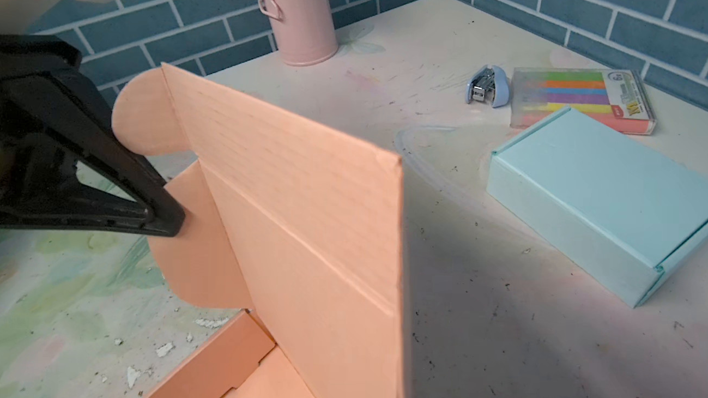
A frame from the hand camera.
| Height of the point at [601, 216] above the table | 43 mm. |
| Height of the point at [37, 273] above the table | 0 mm. |
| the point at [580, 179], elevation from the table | 43 mm. |
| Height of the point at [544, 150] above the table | 43 mm. |
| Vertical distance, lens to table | 254 mm. |
